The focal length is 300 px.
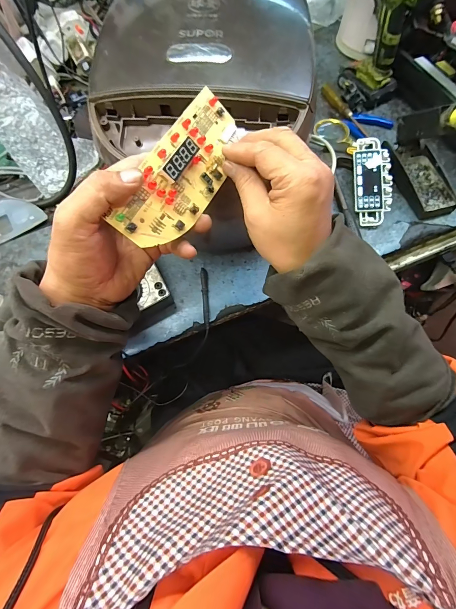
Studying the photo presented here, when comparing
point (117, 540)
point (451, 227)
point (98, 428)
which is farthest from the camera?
point (451, 227)

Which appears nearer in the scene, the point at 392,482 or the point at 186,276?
the point at 392,482

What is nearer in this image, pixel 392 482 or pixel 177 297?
pixel 392 482

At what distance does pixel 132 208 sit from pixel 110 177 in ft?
0.10

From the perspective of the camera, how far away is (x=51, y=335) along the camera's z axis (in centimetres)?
25.7

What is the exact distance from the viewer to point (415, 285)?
1.27 meters

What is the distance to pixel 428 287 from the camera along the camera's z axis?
1.19 meters

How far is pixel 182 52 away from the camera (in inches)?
11.52

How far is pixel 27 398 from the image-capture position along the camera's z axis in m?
0.28

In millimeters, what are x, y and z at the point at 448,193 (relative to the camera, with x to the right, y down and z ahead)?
(387, -195, 503)

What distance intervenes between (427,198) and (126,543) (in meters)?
0.62

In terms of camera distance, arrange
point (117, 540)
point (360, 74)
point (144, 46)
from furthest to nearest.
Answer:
point (360, 74), point (144, 46), point (117, 540)

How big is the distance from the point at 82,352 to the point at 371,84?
714 millimetres

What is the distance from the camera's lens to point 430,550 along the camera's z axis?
195 millimetres

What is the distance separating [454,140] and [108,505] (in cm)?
76.3

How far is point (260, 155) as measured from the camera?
0.765 ft

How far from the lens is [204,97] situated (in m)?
0.26

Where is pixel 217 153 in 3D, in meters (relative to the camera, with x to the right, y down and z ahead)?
(-0.009, -0.141, 0.272)

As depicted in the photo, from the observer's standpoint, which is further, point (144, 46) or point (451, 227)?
point (451, 227)

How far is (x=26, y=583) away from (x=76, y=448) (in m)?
0.11

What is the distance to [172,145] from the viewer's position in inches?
9.80

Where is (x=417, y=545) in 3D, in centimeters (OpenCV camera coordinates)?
(12.0, 15.1, 19.7)

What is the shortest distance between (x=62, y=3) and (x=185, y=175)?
0.75 metres
